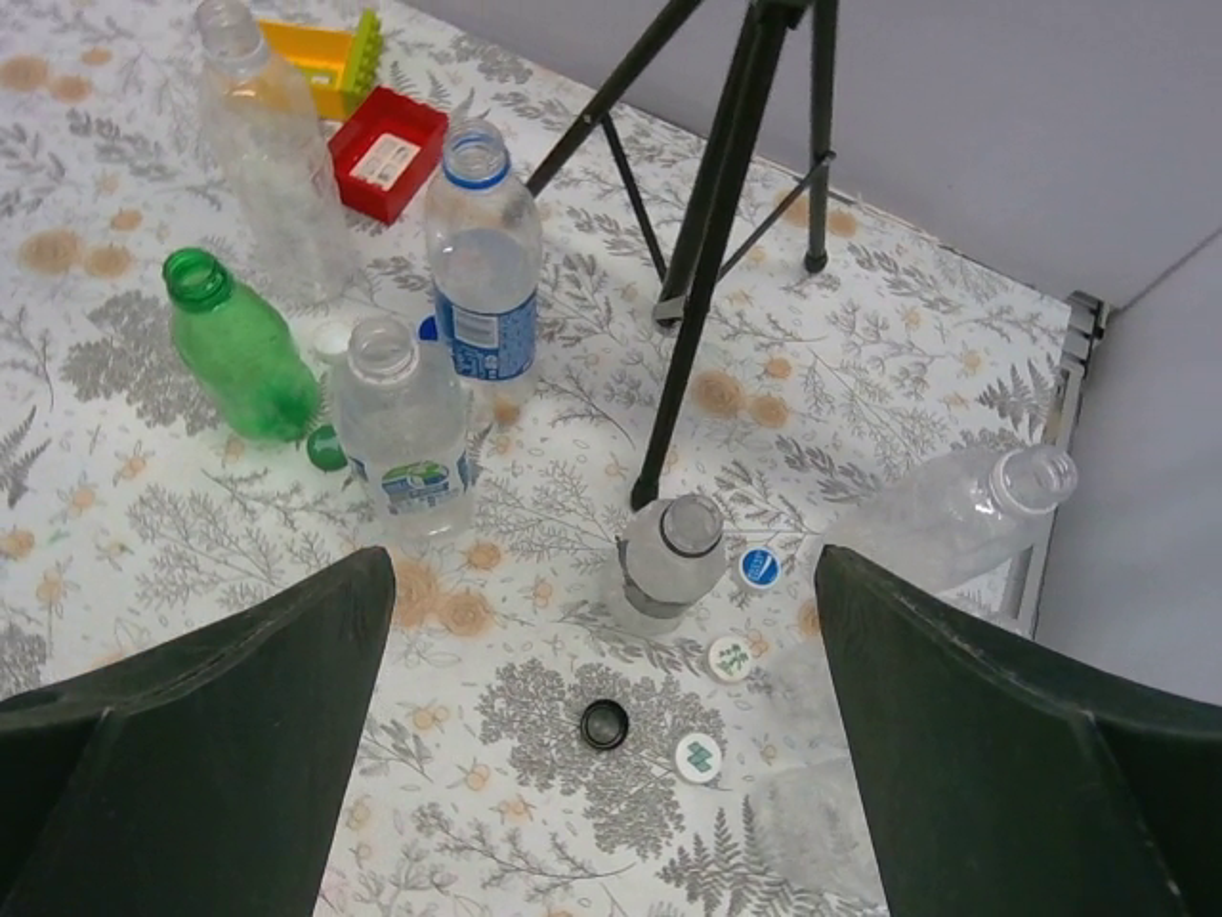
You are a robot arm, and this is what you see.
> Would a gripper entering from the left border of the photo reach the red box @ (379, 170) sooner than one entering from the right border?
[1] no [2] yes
2
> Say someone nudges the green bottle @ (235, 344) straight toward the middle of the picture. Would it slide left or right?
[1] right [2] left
1
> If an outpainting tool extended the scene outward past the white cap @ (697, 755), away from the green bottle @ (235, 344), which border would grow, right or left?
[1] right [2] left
1
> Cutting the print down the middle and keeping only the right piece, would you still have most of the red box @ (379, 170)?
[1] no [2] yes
1
